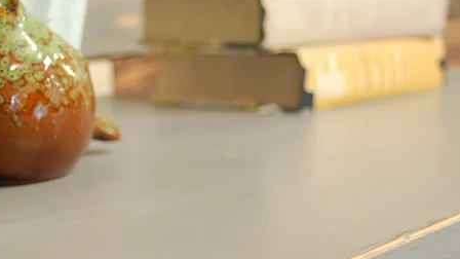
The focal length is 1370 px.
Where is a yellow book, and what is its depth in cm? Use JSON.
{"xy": [300, 74], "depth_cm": 82.6}
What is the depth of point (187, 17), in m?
0.850
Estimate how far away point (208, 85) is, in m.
0.861
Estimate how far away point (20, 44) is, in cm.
59.6
